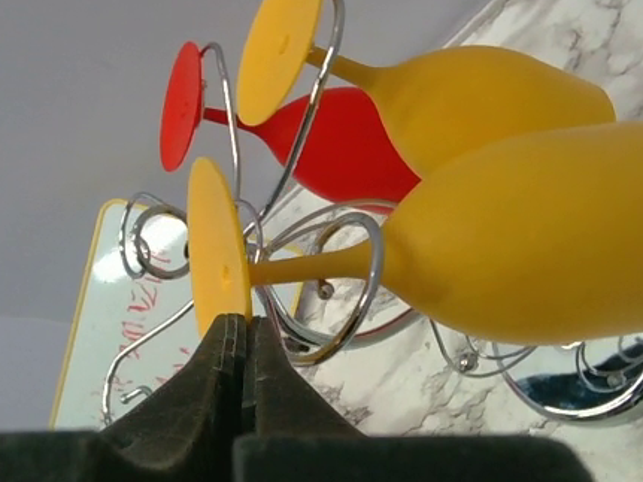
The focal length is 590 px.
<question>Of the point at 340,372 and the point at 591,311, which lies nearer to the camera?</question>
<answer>point at 591,311</answer>
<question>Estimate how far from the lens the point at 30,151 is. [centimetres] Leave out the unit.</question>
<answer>66.8</answer>
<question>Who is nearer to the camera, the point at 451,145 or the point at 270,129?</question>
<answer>point at 451,145</answer>
